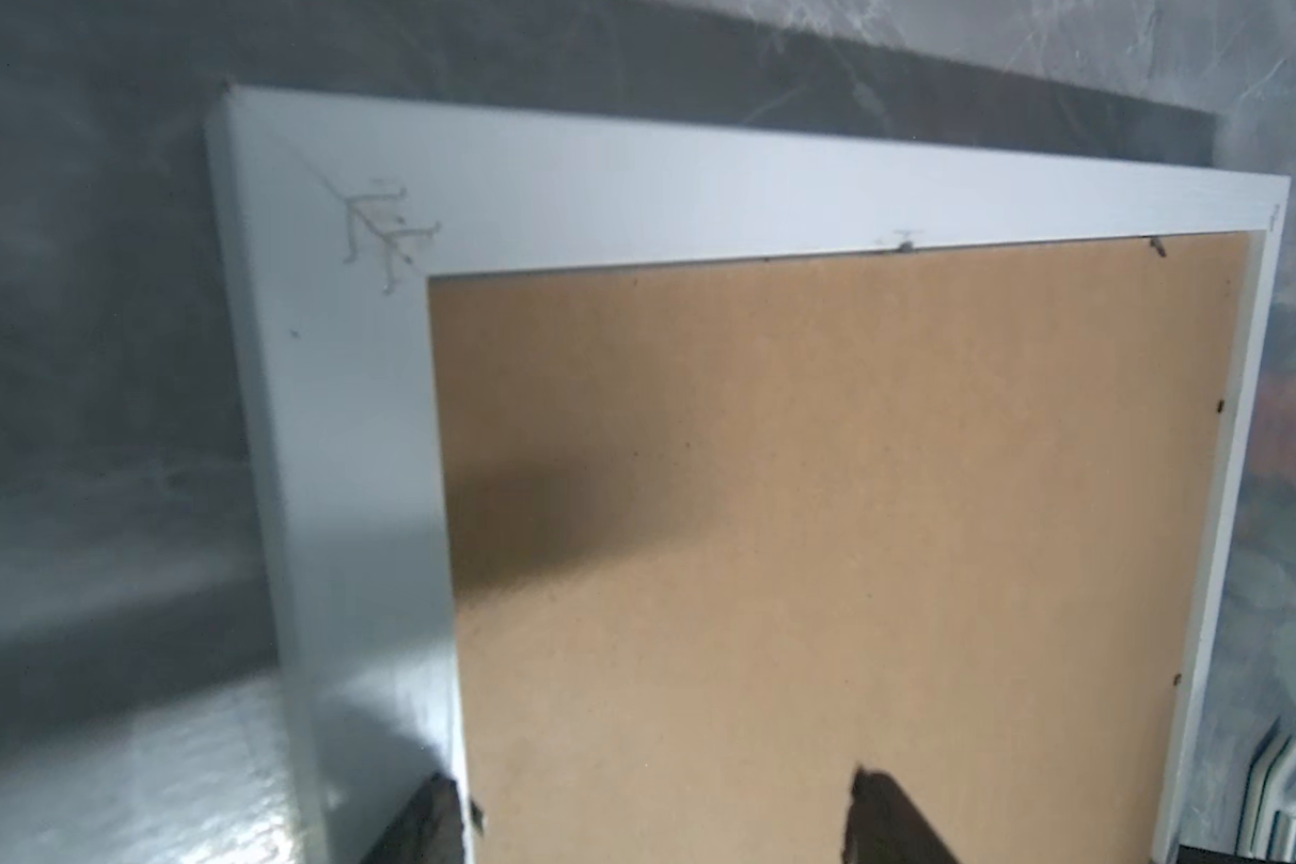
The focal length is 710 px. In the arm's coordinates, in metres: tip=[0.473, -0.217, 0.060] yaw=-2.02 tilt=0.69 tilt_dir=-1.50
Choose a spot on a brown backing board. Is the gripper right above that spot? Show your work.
Brown backing board: at (827, 497)
Spot straight below the gripper: (569, 730)
Error right in the picture ≈ 0.055 m
Error up in the picture ≈ 0.028 m
Picture right, in the arm's axes = (cos(yaw), sin(yaw)) = (cos(-2.02), sin(-2.02)) = (-0.434, -0.901)
Picture up, in the arm's axes = (-sin(yaw), cos(yaw)) = (0.901, -0.434)
Move = error right * picture right + error up * picture up = 0.055 * (-0.434, -0.901) + 0.028 * (0.901, -0.434) = (0.001, -0.062) m
Target = tip + move = (0.473, -0.217) + (0.001, -0.062) = (0.474, -0.279) m
Length of the move = sqrt(0.001^2 + (-0.062)^2) = 0.062 m
Lined up (within 0.02 m)? 0.062 >= 0.02, so no
